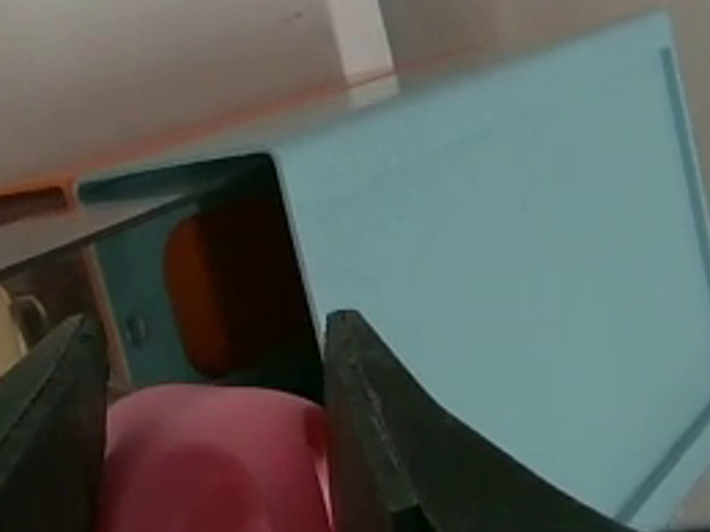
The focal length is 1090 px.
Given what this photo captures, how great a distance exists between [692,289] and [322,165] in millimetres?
212

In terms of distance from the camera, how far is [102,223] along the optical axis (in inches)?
8.78

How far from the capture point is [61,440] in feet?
0.366

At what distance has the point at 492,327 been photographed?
298 millimetres

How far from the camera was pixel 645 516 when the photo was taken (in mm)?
356

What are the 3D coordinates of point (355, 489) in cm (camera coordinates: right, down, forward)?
(0.0, 2.2, 10.7)

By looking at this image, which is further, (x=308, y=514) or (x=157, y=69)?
(x=157, y=69)

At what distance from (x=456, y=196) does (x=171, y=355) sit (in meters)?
0.087

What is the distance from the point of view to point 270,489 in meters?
0.131

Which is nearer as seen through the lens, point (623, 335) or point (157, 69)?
point (623, 335)

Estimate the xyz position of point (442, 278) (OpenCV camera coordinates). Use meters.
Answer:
(0.022, 0.003, 0.279)

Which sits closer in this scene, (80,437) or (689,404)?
(80,437)

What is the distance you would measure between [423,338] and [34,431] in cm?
17.8

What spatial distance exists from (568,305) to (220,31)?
0.600ft

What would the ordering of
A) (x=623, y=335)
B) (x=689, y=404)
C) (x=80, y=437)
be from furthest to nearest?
1. (x=689, y=404)
2. (x=623, y=335)
3. (x=80, y=437)

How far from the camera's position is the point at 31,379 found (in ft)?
0.375

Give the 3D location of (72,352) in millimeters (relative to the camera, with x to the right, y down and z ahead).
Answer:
(-33, 10, 125)

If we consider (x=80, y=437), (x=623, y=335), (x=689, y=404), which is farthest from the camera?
(x=689, y=404)

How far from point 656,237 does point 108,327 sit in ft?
0.660

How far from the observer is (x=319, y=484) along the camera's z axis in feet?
0.442

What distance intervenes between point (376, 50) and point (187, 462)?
39.9 centimetres

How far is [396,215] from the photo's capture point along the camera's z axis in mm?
264

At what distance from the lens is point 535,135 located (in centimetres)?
32.3
